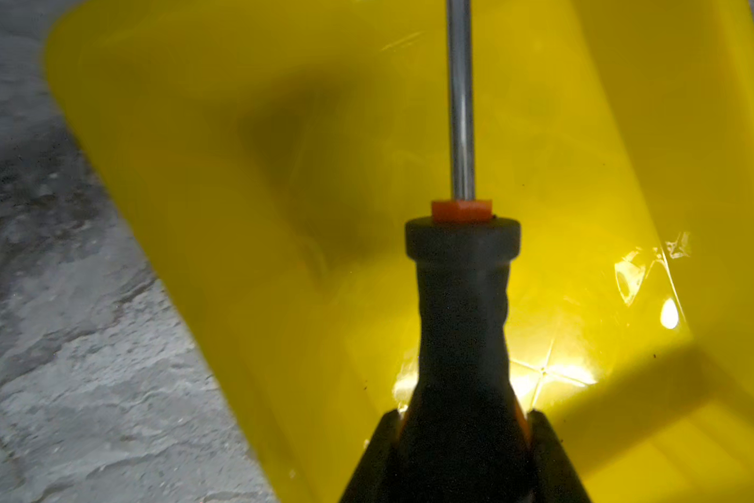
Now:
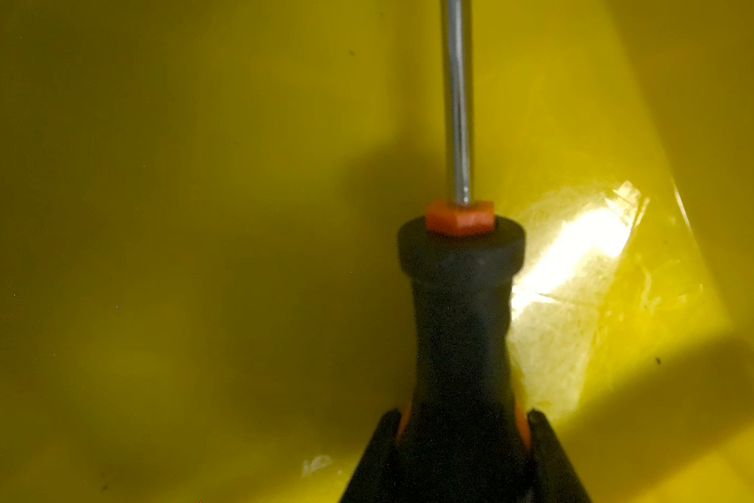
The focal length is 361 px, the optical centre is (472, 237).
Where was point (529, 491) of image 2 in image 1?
on the gripper
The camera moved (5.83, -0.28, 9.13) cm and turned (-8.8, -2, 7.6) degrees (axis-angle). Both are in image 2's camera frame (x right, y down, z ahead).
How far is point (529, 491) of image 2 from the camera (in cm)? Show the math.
Same point in image 1: it moves with the camera, so can't triangulate
Estimated depth ~ 7.1 cm
